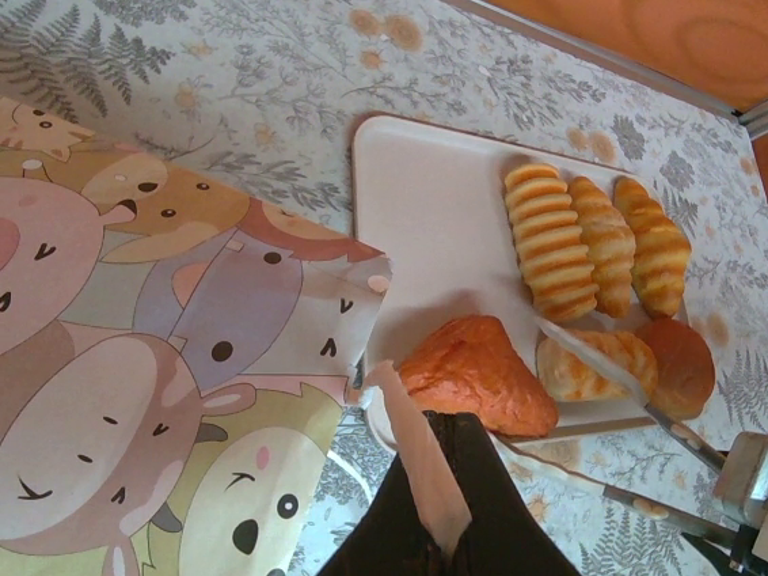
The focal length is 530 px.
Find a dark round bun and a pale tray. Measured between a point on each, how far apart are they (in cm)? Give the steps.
Dark round bun: at (685, 367), depth ≈ 48.4 cm
Pale tray: at (429, 181), depth ≈ 45.8 cm
Difference across the image ≈ 28.8 cm
Depth difference = 48.4 - 45.8 = 2.6 cm
Distance = √(difference across the image² + depth difference²) = √(28.8² + 2.6²) = 28.9 cm
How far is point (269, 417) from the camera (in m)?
0.146
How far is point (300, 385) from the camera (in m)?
0.151
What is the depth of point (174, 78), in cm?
37.1
